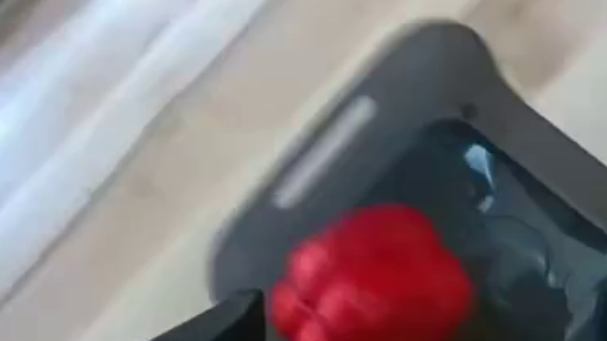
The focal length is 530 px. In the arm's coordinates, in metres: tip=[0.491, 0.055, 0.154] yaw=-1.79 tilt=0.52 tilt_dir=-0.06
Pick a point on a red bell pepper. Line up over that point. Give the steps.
Red bell pepper: pixel (372, 295)
Going straight down, the gripper lands at: (435, 311)
Gap right in the picture ≈ -0.023 m
Gap up in the picture ≈ 0.005 m
Picture right, in the arm's axes = (cos(yaw), sin(yaw)) = (cos(-1.79), sin(-1.79)) = (-0.217, -0.976)
Picture up, in the arm's axes = (-sin(yaw), cos(yaw)) = (0.976, -0.217)
Move = gap right × picture right + gap up × picture up = -0.023 × (-0.217, -0.976) + 0.005 × (0.976, -0.217) = (0.010, 0.021) m
New position = tip + move = (0.491, 0.055) + (0.010, 0.021) = (0.501, 0.076) m
Distance to move = √(0.010² + 0.021²) = 0.023 m
Lined up to begin with (within 0.02 m)? 0.023 ≥ 0.02, so no
